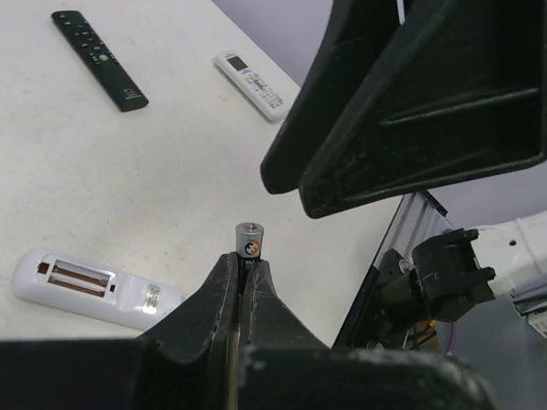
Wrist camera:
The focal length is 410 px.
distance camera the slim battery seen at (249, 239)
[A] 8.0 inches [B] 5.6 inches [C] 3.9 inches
[B]
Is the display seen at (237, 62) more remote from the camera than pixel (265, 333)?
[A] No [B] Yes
[B]
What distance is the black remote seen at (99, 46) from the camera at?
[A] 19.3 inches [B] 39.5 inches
[A]
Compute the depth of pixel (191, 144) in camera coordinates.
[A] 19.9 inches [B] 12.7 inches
[A]
